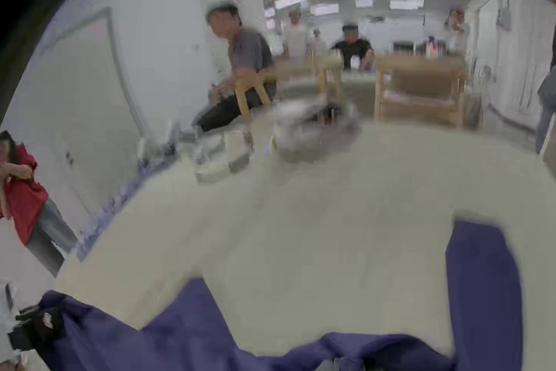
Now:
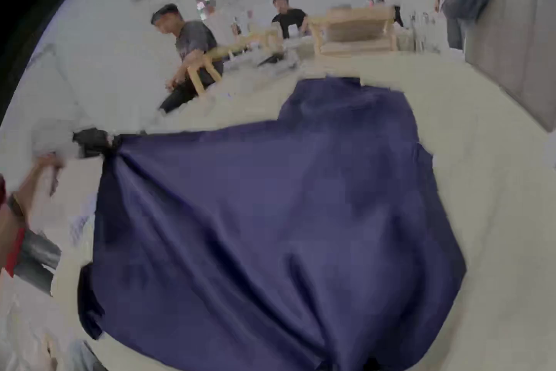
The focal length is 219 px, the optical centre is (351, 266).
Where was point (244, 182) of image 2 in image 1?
out of view
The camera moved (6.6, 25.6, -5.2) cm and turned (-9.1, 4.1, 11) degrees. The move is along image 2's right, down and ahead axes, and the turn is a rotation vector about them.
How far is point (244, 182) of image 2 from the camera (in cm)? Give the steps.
Match in image 1: out of view, so can't triangulate
Estimated depth ≈ 24.4 cm
